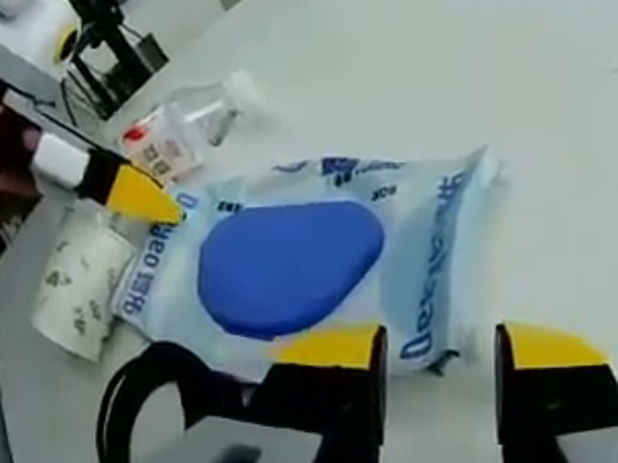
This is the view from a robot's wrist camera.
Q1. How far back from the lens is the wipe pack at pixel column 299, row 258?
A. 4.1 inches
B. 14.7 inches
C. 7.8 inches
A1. C

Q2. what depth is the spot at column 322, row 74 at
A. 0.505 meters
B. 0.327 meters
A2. B

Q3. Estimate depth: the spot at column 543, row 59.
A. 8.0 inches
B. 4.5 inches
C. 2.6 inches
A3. A

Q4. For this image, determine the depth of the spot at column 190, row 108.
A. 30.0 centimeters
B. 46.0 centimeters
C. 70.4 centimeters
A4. A

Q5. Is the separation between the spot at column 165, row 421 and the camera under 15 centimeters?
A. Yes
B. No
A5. B

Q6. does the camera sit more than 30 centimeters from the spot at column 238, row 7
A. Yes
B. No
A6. A

